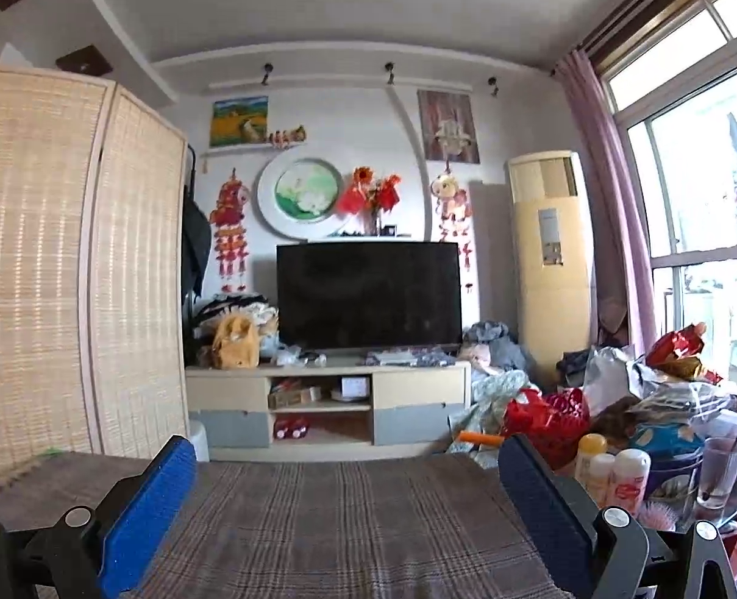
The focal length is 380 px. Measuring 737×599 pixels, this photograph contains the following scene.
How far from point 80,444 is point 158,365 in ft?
1.388

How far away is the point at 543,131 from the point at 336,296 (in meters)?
1.935

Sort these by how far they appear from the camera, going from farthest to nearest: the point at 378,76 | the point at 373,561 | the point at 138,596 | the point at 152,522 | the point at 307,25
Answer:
the point at 378,76 → the point at 307,25 → the point at 373,561 → the point at 138,596 → the point at 152,522

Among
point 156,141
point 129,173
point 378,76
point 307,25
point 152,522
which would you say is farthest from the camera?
point 378,76

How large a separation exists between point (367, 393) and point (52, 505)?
1.479 metres

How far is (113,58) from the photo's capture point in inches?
61.25

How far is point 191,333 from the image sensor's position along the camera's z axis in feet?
6.377

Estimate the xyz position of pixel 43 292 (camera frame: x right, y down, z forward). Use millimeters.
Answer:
(-815, -42, 686)

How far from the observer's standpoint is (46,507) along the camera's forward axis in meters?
0.380

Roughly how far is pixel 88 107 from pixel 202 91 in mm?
1804

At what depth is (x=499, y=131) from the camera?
96.29 inches

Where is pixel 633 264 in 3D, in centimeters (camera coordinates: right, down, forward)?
(141.8, -22.1, 164.0)

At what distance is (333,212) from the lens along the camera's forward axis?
2.293m

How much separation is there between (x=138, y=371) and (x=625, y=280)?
2.276m

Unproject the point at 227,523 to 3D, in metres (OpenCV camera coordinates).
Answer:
(-0.209, 0.333, 0.460)

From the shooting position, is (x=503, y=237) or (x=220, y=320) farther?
(x=503, y=237)

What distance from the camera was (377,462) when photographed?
2.395ft

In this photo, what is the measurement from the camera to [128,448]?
0.889 meters

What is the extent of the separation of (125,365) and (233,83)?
213.8 centimetres

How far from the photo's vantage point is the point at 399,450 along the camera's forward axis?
1707 millimetres

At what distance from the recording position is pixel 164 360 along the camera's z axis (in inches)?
45.41

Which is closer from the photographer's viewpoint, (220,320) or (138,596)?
(138,596)
